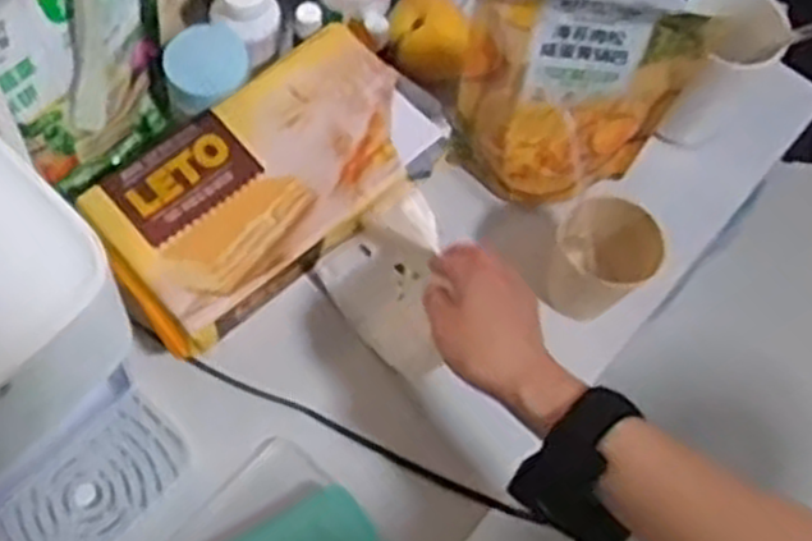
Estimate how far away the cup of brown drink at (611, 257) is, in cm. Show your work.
Endpoints: (593, 194), (593, 319)
Physical span ~ 9.3 cm
Span in pixels = 319 - 194 = 125 px
Focal length ~ 1010 px
Distance from the camera = focal length * physical span / span in pixels = 1010 * 9.3 / 125 = 75.1 cm
